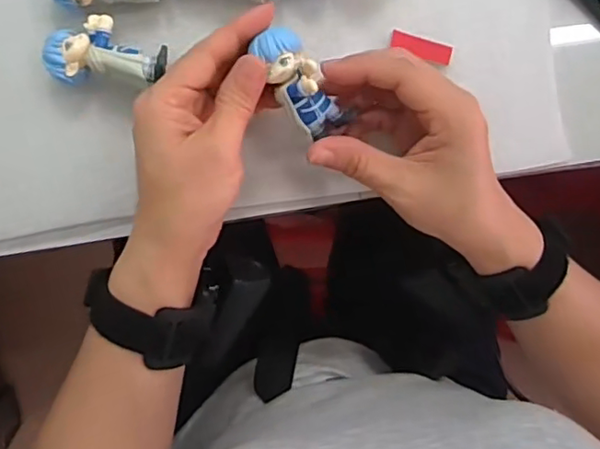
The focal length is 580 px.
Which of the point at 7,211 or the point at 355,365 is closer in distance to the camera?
the point at 7,211

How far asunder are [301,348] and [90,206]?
239mm

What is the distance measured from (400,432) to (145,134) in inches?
8.06

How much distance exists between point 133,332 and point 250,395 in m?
0.185

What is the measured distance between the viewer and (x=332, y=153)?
0.297 metres

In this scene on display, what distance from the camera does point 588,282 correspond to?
0.349 meters

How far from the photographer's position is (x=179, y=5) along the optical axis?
0.329 meters

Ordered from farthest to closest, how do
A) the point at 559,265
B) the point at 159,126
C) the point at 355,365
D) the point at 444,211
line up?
1. the point at 355,365
2. the point at 559,265
3. the point at 444,211
4. the point at 159,126

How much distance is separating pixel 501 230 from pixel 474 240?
18mm

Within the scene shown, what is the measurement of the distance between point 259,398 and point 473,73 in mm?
285

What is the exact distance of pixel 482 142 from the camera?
0.301 m

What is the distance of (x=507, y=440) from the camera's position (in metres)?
0.294

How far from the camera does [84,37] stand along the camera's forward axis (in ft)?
0.985

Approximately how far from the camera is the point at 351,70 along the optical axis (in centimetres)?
28.8

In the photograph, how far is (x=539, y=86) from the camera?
35.9 centimetres

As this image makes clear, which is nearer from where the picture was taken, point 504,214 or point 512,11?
point 504,214

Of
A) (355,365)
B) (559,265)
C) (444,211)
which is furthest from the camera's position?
(355,365)

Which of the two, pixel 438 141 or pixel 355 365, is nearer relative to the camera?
pixel 438 141

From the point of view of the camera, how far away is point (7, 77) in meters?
0.322

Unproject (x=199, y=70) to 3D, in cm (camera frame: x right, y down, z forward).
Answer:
(-4.9, -7.5, 28.5)

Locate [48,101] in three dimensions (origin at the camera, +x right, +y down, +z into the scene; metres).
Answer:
(-0.140, -0.068, 0.324)

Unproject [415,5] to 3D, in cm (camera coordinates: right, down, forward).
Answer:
(6.9, -13.1, 34.8)

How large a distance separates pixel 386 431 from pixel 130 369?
0.464ft
